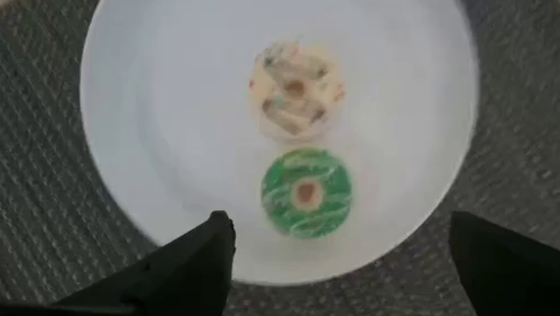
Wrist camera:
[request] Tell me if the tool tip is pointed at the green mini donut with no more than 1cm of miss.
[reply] No.
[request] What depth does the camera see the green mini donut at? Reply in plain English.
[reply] I'd say 17.8cm.
